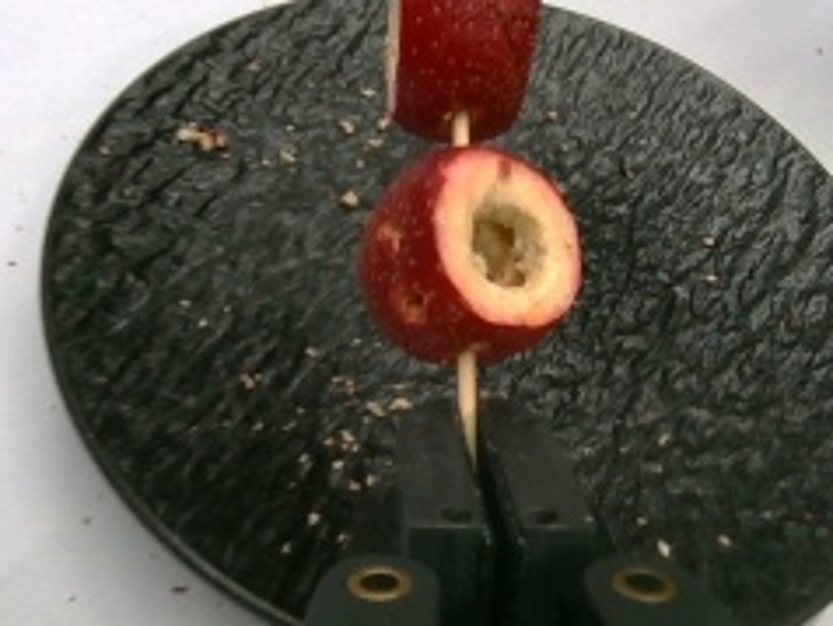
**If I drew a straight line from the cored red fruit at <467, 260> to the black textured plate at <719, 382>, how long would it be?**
119 mm

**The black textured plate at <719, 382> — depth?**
185 mm

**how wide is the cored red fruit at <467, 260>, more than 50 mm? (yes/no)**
no

